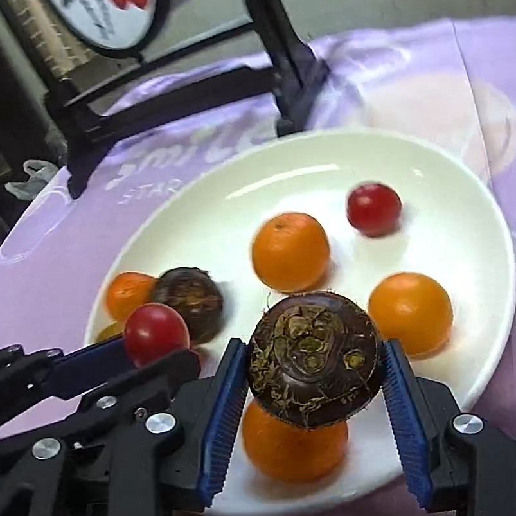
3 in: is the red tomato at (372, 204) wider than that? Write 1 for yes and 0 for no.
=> 0
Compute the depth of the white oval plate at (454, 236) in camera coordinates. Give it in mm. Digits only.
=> 209
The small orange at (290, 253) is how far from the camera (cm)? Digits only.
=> 21.0
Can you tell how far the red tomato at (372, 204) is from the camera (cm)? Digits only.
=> 22.4
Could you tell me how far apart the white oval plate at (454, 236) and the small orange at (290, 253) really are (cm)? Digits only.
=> 9.0
